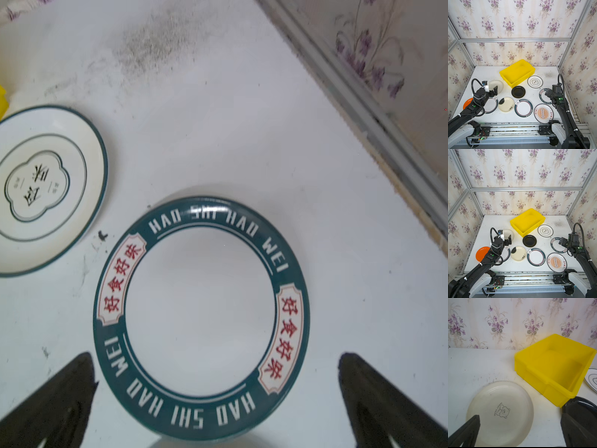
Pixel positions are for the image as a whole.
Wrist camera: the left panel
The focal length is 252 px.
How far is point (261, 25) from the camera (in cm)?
30.0
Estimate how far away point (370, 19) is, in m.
0.276
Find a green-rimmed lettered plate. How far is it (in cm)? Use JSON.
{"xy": [199, 302], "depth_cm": 22.6}
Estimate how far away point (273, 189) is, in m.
0.245
